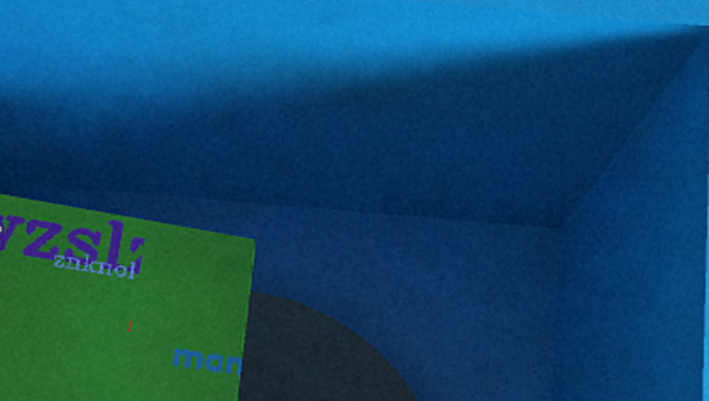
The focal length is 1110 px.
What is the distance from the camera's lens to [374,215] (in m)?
0.466

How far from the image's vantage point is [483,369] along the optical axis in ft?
1.475

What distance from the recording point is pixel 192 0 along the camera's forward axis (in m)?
0.267

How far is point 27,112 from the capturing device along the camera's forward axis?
1.215ft

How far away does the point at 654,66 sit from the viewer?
0.279m

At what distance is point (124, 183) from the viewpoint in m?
0.456
